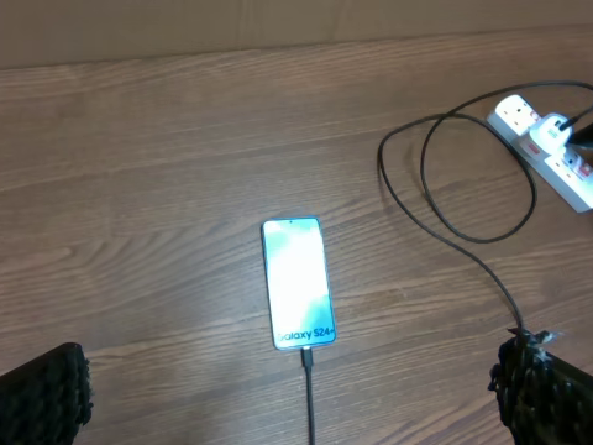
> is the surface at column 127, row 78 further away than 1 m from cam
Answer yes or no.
No
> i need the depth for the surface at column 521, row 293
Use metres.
0.561 m or so.
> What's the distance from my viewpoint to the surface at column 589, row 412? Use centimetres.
Approximately 6.7 cm.
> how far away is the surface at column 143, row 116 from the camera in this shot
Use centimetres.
The depth is 52.6 cm.
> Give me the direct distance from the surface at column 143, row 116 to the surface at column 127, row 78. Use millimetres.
They're about 63 mm apart.
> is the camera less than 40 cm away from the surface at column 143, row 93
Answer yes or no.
No
